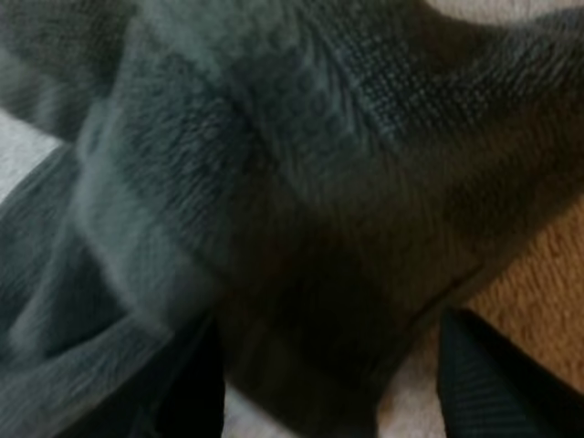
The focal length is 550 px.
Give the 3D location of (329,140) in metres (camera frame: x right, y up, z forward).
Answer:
(0.008, 0.022, 0.142)

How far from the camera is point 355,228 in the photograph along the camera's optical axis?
148mm

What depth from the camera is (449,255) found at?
0.157 meters

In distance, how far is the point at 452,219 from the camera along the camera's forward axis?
0.154 meters

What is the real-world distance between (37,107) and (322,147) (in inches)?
3.68

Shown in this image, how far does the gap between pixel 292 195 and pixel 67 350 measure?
0.094m

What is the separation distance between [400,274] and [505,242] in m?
0.035

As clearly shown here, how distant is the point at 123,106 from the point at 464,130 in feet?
0.290

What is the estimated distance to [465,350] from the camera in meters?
0.104

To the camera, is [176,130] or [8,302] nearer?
[176,130]

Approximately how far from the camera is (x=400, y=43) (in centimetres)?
13.8

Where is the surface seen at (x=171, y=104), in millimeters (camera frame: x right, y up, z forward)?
(-32, 31, 141)

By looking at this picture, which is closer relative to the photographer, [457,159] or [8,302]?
[457,159]

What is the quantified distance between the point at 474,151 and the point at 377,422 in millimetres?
85

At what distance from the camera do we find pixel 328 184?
0.474 ft

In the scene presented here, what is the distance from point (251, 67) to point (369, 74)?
29 mm

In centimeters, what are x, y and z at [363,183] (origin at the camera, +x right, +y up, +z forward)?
(1.7, 1.1, 14.5)

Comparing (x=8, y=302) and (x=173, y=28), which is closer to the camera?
(x=173, y=28)

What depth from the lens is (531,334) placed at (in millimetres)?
163

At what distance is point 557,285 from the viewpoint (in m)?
0.164

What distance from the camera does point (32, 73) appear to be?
17.1 cm
